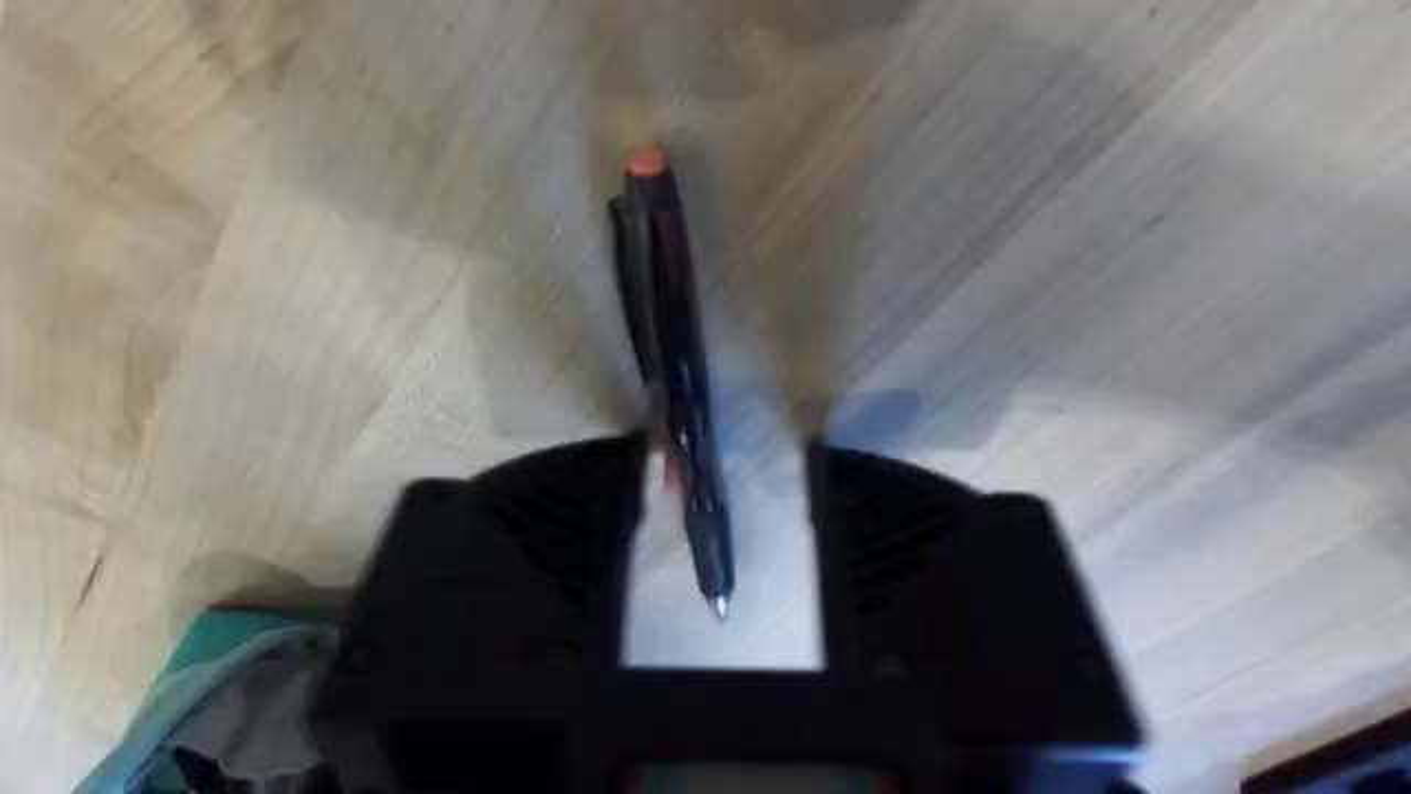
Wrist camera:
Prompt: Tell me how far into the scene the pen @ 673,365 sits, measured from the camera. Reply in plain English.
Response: The z-distance from the camera to the pen @ 673,365 is 17.9 cm.

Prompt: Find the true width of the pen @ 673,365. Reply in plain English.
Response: The pen @ 673,365 measures 1.5 cm across.

